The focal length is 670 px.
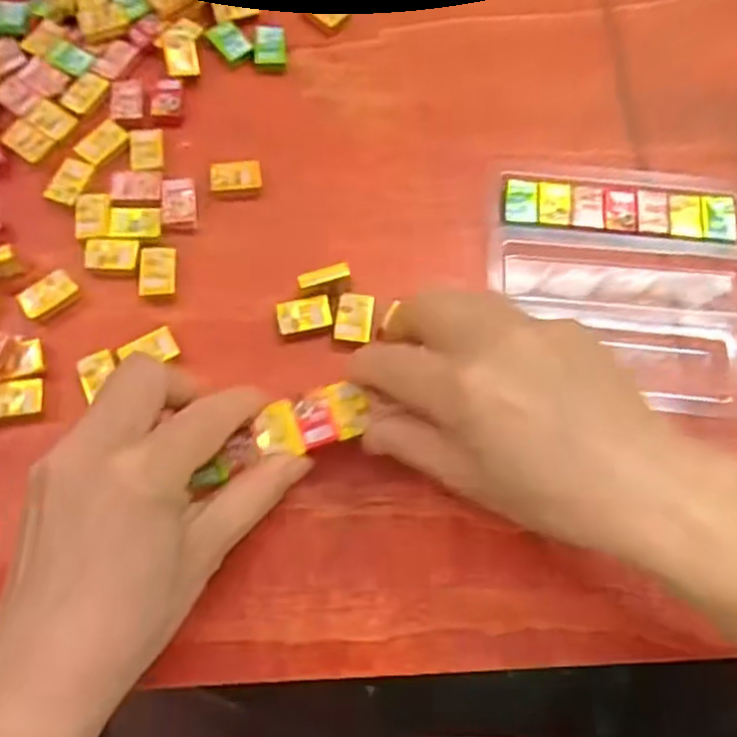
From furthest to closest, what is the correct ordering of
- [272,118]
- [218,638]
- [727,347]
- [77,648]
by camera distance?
[272,118], [727,347], [218,638], [77,648]

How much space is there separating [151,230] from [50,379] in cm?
8.8

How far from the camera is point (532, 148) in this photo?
1.178ft

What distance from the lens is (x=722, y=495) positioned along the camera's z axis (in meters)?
0.218

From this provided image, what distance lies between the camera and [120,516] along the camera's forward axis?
8.34 inches

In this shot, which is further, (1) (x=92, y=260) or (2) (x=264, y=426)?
(1) (x=92, y=260)

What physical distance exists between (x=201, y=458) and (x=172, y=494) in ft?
0.077

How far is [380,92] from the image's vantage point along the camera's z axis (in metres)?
0.375

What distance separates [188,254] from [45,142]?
0.102 metres

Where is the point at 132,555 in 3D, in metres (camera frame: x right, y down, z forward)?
(-0.075, 0.059, 0.213)

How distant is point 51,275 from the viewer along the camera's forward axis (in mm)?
325

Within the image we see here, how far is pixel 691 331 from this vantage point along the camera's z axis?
1.089ft

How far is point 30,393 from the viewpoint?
31.1 centimetres

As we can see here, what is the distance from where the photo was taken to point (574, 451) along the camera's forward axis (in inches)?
8.50

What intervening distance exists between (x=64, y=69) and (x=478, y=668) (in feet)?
1.208

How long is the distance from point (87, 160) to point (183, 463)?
20.0cm

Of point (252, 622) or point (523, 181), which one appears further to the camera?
point (523, 181)

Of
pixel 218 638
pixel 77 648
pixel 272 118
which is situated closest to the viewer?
pixel 77 648

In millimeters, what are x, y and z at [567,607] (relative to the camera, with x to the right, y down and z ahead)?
(87, 104, 294)

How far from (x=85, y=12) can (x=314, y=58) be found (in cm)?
12.7

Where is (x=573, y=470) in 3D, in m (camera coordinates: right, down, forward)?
(0.066, 0.033, 0.217)

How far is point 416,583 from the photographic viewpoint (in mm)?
294

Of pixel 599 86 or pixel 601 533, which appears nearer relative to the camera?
pixel 601 533
